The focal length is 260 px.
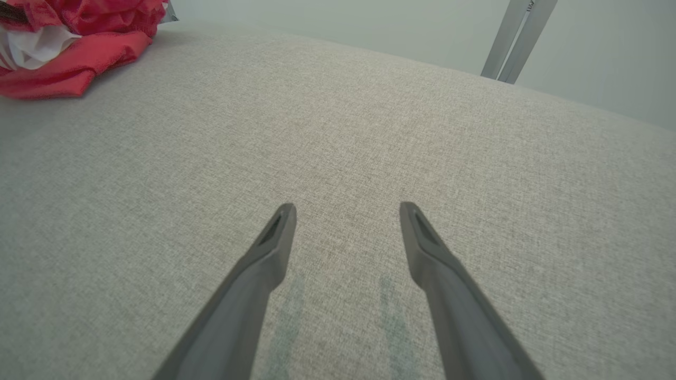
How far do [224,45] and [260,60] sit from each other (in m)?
0.082

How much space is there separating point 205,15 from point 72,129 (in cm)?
77.4

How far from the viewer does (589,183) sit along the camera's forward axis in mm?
190

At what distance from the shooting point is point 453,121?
23.5cm

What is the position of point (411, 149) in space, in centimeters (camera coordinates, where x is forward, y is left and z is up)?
(20.9, -5.9, 3.2)

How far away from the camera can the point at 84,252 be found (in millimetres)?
160

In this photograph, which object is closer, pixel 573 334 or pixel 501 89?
pixel 573 334

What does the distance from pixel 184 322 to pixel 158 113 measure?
0.654 ft

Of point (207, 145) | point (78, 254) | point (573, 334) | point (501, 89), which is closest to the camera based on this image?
point (573, 334)

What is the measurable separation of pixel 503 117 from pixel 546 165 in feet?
0.217

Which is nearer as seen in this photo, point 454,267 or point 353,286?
point 454,267

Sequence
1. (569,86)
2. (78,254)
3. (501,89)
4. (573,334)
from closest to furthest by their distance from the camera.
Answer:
(573,334) < (78,254) < (501,89) < (569,86)

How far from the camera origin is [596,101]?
20.07 inches

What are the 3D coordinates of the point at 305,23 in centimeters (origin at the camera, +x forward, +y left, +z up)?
(67.5, 8.5, 43.7)

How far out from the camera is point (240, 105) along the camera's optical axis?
24.6 cm

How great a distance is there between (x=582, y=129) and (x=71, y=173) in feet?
1.482

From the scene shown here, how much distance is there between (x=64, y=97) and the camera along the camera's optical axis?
268mm

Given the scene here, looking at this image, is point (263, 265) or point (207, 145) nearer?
point (263, 265)

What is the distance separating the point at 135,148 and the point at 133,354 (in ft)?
0.526

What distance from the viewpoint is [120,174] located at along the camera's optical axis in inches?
7.70

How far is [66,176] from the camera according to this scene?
0.198m

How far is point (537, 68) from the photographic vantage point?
0.524 m

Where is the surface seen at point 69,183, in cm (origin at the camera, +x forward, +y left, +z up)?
(19.3, 20.9, 0.5)
